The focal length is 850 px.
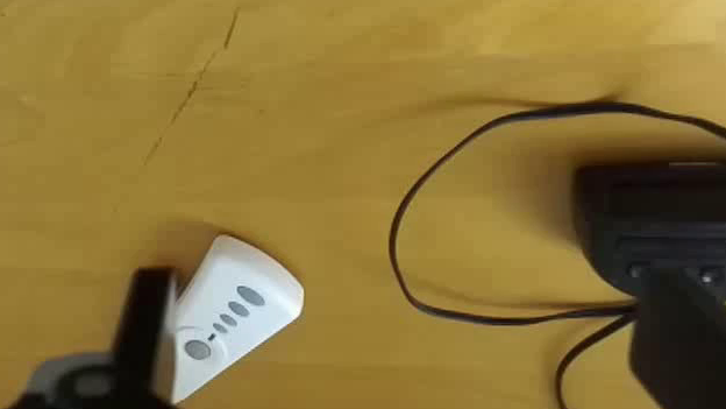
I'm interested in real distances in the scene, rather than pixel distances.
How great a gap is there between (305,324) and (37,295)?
170 mm

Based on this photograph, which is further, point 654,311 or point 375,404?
point 375,404

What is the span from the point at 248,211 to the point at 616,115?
190 mm

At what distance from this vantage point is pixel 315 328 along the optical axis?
20.05 inches

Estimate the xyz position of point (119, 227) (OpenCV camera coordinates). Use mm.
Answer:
(-141, 13, 479)

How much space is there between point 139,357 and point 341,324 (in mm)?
388

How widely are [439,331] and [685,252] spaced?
145mm

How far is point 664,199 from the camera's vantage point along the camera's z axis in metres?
0.41

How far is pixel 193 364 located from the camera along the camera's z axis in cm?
51.2

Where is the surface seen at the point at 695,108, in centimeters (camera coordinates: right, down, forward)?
(14.7, -4.3, 41.2)

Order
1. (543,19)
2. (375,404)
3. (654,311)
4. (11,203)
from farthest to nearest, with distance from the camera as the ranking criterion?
1. (375,404)
2. (11,203)
3. (543,19)
4. (654,311)

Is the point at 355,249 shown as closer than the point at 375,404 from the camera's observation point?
Yes

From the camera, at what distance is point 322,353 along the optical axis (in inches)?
20.53

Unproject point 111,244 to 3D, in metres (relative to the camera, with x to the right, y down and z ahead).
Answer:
(-0.148, 0.023, 0.486)

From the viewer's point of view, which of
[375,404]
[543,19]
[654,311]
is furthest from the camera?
[375,404]

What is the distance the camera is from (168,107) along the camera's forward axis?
1.418 feet

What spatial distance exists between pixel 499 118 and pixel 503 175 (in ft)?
0.11

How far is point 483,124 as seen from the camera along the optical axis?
0.42 m

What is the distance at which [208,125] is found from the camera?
0.43 metres

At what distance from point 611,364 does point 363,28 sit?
0.24 m

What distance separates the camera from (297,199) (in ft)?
1.50

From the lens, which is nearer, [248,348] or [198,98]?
[198,98]

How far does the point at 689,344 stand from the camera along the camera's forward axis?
0.15 metres
